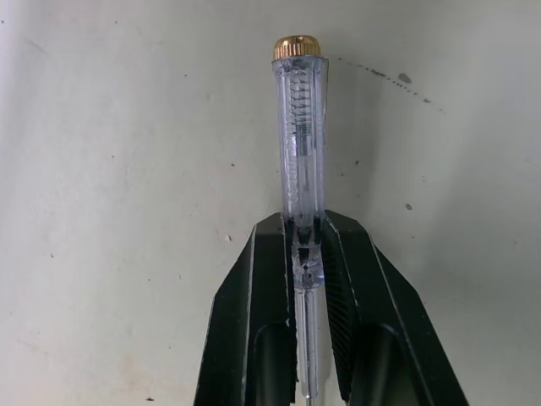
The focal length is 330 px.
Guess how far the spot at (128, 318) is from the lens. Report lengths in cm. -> 12.0 cm from the camera.
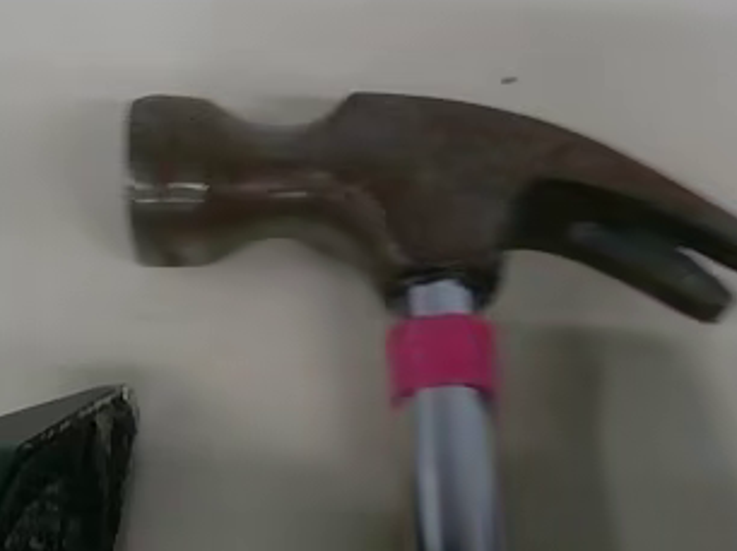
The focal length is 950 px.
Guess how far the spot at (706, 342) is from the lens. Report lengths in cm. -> 11.4 cm from the camera.
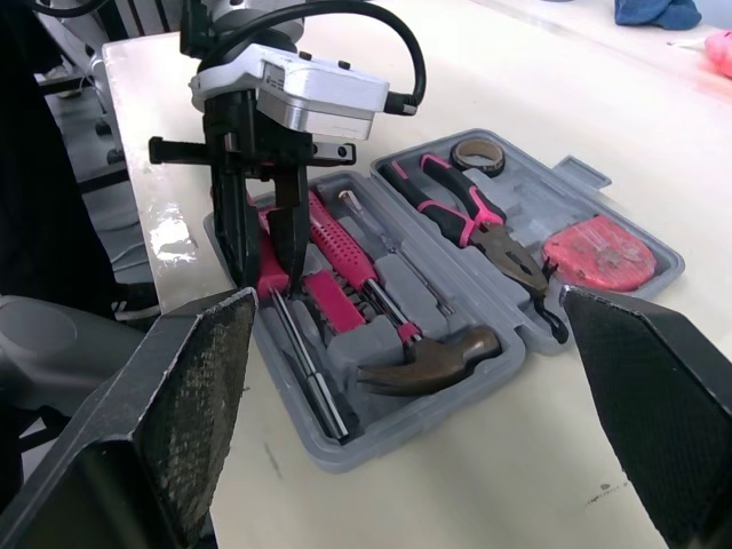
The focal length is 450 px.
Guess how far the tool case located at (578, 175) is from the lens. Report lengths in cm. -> 32.2 cm from the camera.
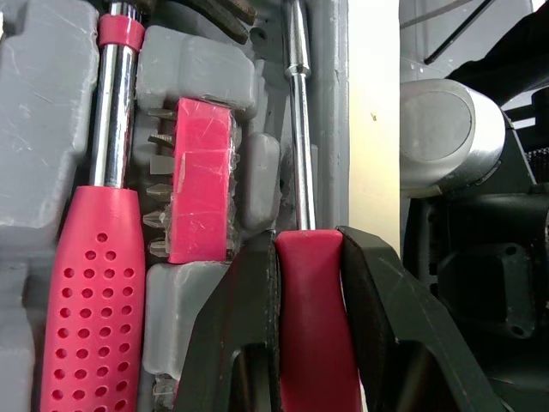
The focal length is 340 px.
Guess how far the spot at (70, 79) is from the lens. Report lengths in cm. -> 8.5 cm from the camera.
